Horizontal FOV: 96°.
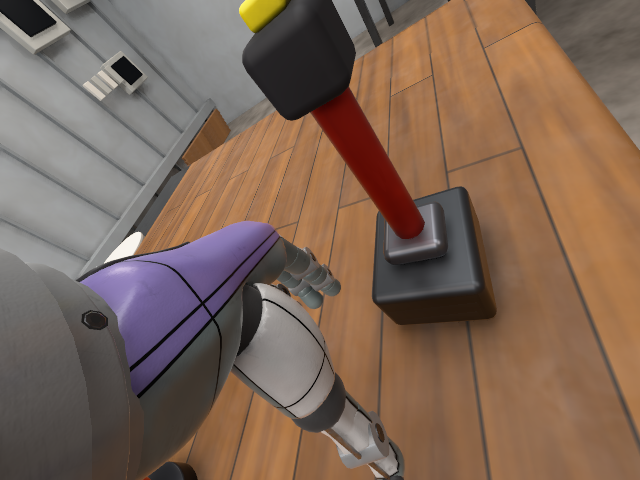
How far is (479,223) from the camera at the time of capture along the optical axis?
29.8 cm

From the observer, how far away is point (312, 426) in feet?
0.33

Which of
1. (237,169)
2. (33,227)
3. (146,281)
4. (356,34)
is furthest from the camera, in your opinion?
(356,34)

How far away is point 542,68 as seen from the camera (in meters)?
0.37

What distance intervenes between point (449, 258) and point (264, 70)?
0.18 metres

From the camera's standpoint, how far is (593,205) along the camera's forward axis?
24.7 cm

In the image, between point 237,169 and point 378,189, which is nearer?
point 378,189

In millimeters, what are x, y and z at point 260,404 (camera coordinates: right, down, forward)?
(-67, 185, 325)

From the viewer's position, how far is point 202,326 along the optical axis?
0.07m

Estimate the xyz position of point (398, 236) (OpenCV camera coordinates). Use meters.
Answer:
(0.066, -0.003, 0.243)

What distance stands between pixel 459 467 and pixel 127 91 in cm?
479.2

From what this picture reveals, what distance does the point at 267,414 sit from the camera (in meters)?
0.31

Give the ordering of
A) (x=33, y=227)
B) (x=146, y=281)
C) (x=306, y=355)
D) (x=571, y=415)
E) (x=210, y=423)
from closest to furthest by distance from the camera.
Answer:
(x=146, y=281) < (x=306, y=355) < (x=571, y=415) < (x=210, y=423) < (x=33, y=227)

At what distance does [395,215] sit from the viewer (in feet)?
0.71

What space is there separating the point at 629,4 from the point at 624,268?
2194 millimetres

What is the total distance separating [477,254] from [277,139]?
662 mm

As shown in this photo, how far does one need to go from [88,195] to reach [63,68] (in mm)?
1477

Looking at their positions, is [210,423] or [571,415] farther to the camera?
[210,423]

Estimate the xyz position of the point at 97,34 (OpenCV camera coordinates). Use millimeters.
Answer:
(-2795, -2581, 3640)

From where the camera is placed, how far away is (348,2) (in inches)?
136.54

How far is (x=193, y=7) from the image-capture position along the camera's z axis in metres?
3.77

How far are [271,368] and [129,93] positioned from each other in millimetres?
4770

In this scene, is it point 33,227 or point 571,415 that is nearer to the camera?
point 571,415
